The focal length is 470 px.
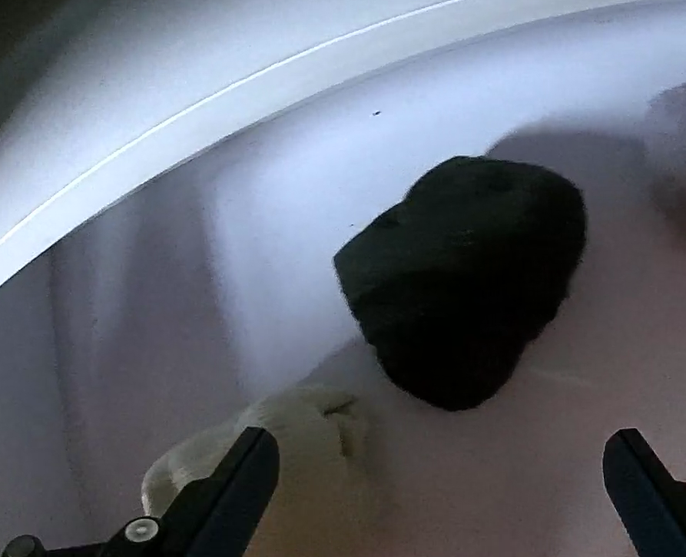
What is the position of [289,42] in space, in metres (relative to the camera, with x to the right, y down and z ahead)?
(-0.018, -0.066, 0.122)

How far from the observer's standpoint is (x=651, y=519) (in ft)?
0.225

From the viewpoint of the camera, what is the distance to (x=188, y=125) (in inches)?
5.14

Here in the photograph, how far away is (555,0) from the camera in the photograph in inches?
4.61

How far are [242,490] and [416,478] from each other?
7.5 cm

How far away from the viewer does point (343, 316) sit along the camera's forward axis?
6.93 inches

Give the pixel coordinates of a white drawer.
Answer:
(674, 381)

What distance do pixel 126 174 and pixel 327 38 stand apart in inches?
2.86

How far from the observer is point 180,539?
0.239 ft

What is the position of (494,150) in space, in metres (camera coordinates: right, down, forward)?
(0.061, -0.053, 0.183)

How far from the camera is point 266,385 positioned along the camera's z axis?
0.563 ft

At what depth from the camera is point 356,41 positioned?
121 mm

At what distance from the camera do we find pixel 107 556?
0.065m

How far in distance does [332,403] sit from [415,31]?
0.395 ft
